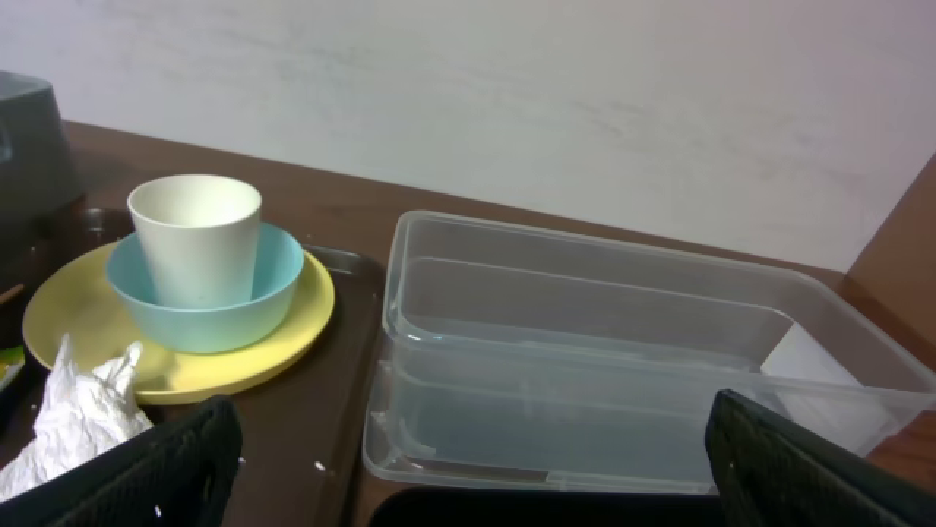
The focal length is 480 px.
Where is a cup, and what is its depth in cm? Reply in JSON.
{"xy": [193, 210], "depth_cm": 31.5}
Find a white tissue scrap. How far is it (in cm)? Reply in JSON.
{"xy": [89, 417], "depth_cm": 21.9}
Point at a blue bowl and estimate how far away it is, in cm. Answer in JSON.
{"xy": [215, 330], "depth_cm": 29.1}
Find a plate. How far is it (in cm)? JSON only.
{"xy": [76, 308], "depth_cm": 30.6}
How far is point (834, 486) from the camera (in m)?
0.06
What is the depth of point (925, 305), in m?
0.55
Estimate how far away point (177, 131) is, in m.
0.58
